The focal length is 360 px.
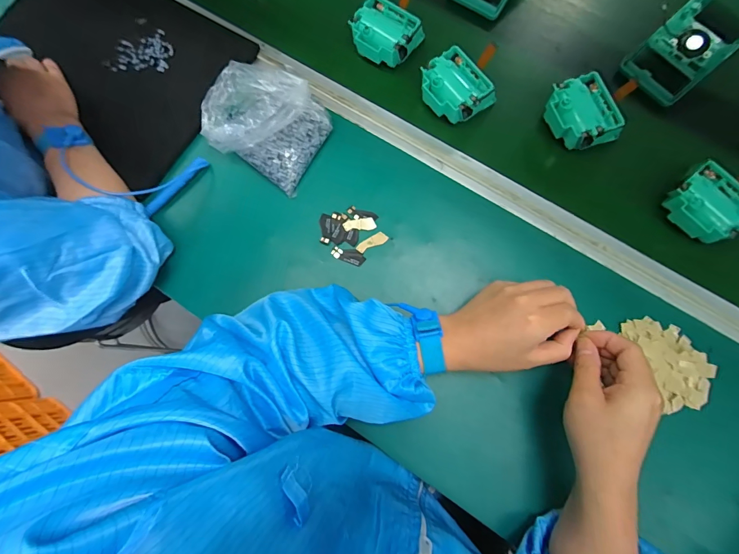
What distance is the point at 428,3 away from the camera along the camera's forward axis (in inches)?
19.95

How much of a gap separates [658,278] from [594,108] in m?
0.202

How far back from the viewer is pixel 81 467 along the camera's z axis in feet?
0.624

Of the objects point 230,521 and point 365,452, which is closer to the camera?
point 230,521

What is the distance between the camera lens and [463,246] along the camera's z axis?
41.9 cm

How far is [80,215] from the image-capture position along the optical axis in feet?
1.088

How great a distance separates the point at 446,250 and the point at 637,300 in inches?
8.37

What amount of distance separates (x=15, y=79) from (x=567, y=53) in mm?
679

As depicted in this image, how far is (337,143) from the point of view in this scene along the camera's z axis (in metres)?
0.453

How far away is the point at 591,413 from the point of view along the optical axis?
30.8 cm

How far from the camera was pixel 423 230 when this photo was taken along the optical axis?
42.6 centimetres

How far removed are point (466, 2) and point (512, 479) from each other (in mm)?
589

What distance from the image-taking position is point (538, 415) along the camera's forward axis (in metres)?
0.377

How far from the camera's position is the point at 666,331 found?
1.282ft

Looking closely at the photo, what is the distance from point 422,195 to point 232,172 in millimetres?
240

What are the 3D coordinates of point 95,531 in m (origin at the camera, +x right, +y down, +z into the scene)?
(-0.117, 0.109, 0.156)

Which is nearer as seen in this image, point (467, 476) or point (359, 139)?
point (467, 476)

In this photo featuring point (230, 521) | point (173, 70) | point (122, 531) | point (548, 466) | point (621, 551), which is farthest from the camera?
point (173, 70)

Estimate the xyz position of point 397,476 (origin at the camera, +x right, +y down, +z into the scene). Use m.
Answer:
(0.029, 0.210, 0.383)

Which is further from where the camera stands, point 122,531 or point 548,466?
point 548,466

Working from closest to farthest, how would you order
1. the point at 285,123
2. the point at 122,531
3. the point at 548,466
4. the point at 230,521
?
1. the point at 122,531
2. the point at 230,521
3. the point at 548,466
4. the point at 285,123

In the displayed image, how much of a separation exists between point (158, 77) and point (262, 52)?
0.141 m

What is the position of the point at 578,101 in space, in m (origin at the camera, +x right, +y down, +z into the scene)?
(0.239, -0.202, 0.417)
